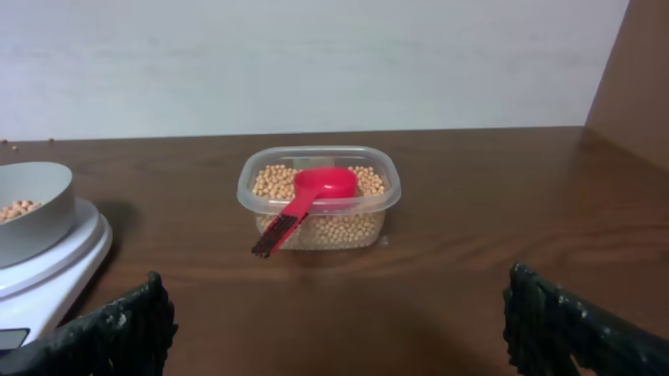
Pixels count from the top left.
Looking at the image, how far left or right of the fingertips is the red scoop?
Left 0.8 cm.
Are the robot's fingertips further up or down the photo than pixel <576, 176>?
Down.
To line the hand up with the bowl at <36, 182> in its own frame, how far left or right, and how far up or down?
Left 29.7 cm and down 6.5 cm.
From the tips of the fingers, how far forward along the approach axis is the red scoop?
22.9 cm.
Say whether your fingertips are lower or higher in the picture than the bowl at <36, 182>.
Lower.
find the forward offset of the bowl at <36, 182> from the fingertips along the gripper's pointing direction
23.3 cm.
